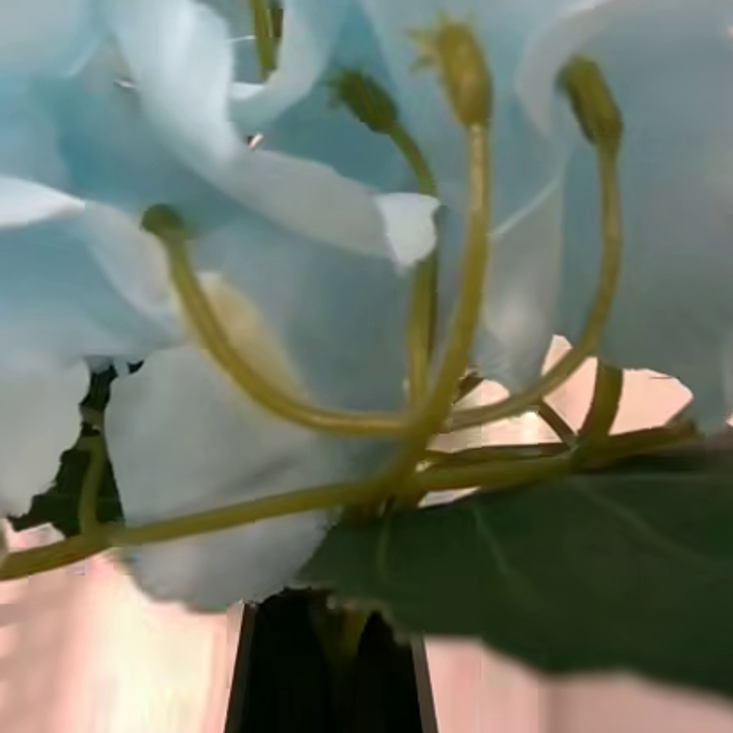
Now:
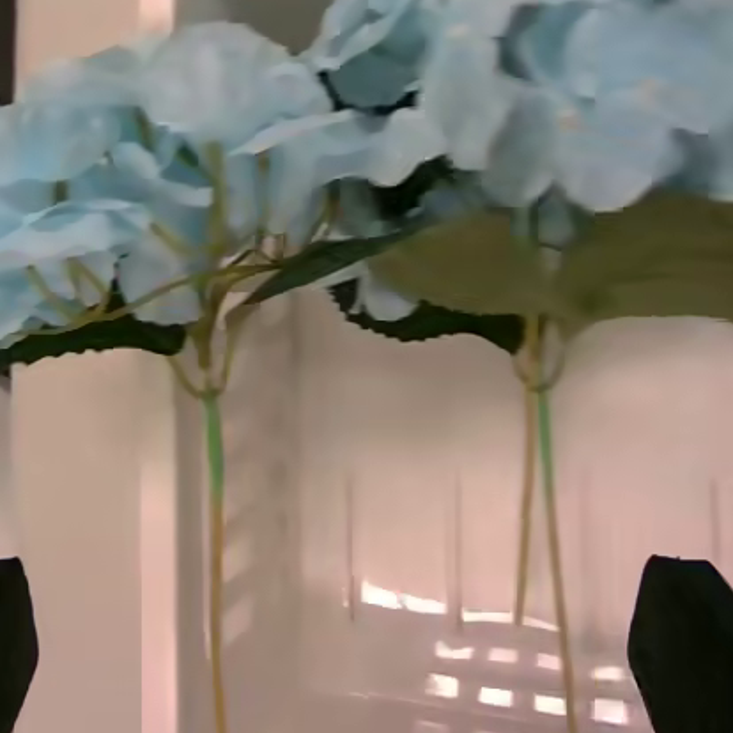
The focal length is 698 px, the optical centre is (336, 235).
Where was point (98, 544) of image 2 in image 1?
out of view
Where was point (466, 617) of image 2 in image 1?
out of view
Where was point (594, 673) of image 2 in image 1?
out of view
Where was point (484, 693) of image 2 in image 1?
out of view
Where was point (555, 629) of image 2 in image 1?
out of view
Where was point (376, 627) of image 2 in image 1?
out of view
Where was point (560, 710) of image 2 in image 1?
out of view
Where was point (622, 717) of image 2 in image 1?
out of view
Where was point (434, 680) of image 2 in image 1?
out of view
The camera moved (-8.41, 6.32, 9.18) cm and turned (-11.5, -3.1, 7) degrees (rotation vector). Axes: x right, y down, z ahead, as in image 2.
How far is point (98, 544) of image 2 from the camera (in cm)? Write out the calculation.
Match in image 1: out of view, so can't triangulate
Depth ≈ 37.9 cm
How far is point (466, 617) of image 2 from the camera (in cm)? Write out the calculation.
Match in image 1: out of view, so can't triangulate
Depth ≈ 31.2 cm
